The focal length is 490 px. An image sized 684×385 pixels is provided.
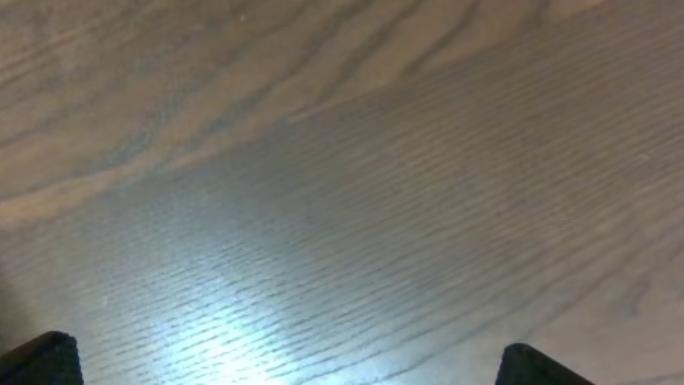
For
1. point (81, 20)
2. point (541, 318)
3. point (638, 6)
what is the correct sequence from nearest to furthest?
1. point (81, 20)
2. point (638, 6)
3. point (541, 318)

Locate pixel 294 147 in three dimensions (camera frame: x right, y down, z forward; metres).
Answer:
(-0.027, -0.025, 0.268)

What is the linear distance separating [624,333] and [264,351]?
215mm

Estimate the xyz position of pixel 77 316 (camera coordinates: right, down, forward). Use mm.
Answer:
(-159, 75, 273)

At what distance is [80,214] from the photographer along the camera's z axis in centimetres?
26.2

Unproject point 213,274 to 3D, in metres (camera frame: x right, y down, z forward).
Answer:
(-0.075, 0.048, 0.277)

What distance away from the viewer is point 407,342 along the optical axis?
29.6 centimetres

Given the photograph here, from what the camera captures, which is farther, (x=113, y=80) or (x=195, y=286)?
(x=195, y=286)

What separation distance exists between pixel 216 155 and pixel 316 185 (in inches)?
2.29

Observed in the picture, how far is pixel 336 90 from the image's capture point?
0.264 meters

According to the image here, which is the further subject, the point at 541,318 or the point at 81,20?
the point at 541,318

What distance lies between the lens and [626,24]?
273 millimetres

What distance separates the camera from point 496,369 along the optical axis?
304mm

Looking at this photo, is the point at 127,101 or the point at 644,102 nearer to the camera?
the point at 127,101

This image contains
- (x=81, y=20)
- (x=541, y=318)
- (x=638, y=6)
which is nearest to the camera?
(x=81, y=20)

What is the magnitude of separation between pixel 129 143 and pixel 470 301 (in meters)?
0.216

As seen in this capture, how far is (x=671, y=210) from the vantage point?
294 mm

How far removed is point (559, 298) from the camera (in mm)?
299

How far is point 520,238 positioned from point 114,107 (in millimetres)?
239

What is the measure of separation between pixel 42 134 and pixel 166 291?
4.46 inches

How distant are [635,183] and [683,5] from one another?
0.309 feet

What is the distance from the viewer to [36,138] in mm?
252

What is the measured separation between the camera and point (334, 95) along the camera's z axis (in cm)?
26.4
